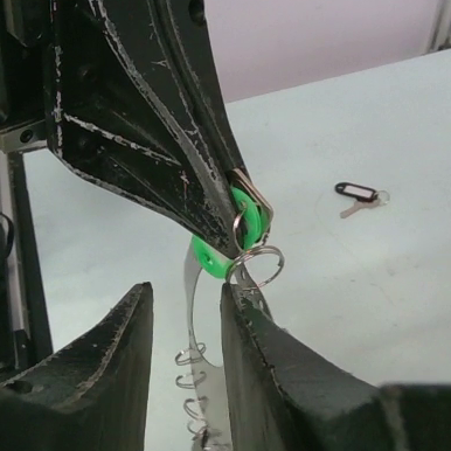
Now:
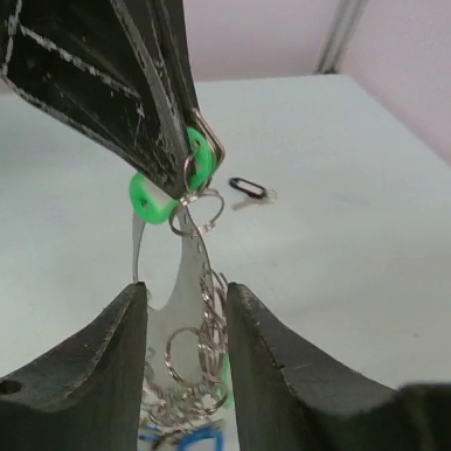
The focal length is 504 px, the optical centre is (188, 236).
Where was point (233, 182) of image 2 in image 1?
[339, 188]
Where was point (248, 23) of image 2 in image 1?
[342, 15]
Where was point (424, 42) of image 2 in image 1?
out of view
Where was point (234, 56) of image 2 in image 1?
[332, 51]
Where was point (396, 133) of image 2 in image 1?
out of view
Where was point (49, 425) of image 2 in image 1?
on the gripper
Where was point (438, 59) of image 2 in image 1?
out of view
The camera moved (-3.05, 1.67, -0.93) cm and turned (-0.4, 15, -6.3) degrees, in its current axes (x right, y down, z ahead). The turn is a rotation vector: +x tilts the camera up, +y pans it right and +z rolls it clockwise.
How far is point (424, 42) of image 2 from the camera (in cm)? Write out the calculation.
Match in image 1: out of view, so can't triangulate
Estimated depth ≈ 75.1 cm
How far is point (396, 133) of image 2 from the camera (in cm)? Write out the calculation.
Match in image 1: out of view, so can't triangulate
Estimated depth ≈ 77.7 cm
